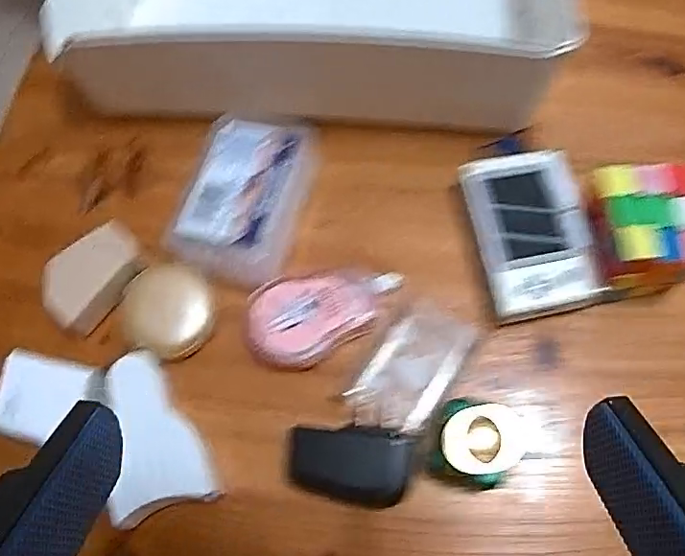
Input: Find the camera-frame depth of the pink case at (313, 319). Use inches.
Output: 11.4
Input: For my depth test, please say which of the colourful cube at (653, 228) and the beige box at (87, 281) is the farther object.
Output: beige box
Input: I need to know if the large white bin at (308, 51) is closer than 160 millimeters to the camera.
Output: no
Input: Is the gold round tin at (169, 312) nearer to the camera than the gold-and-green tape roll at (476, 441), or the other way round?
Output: gold-and-green tape roll
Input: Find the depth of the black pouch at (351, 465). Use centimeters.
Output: 25.7
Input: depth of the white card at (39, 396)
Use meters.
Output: 0.271
